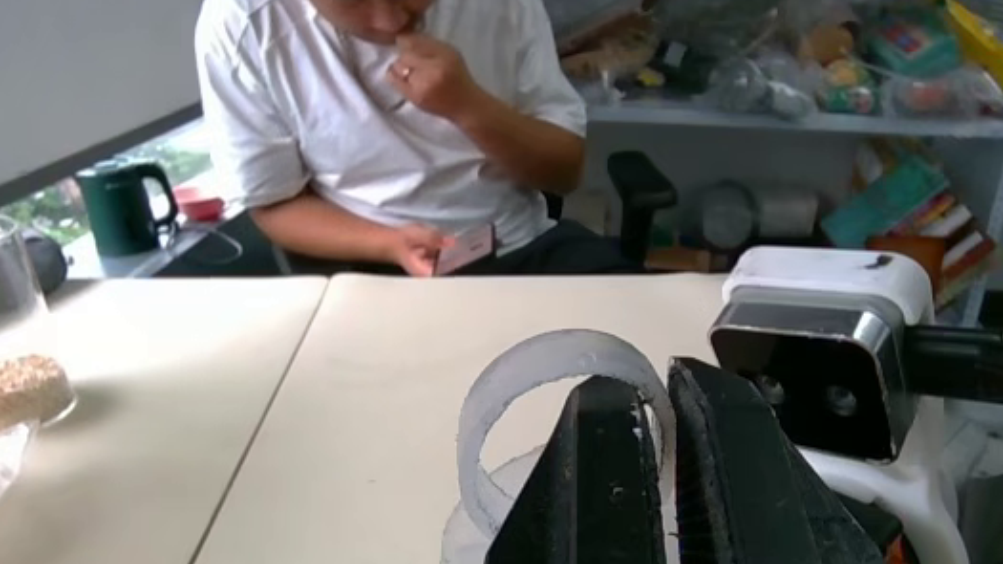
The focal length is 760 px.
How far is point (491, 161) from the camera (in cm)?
105.2
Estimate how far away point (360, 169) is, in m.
1.010
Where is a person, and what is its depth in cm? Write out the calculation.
Position in the image: (377, 81)
Edges: (200, 76), (559, 66)
Apparent size = √((559 − 200)² + (76 − 66)²) = 359 px
Real size ≈ 47.1 cm
Distance from the camera = focal length × real size / apparent size = 760 × 47.1 / 359 = 99.7 cm
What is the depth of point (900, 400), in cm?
16.2
